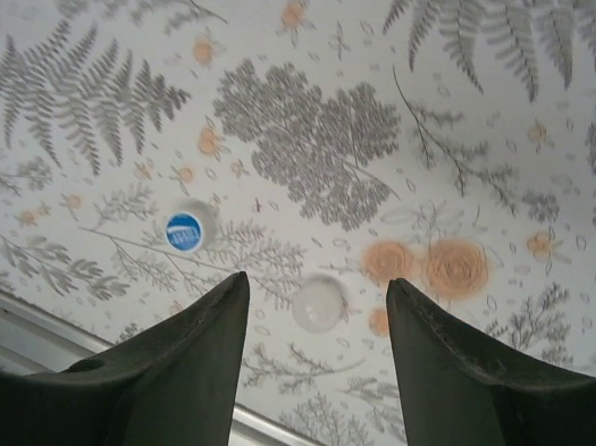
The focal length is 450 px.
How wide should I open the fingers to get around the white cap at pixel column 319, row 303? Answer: ~37 mm
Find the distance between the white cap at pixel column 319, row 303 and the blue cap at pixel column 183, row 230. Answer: ~101 mm
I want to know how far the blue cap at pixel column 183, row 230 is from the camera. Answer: ~290 mm
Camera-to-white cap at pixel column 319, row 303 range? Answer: ~296 mm
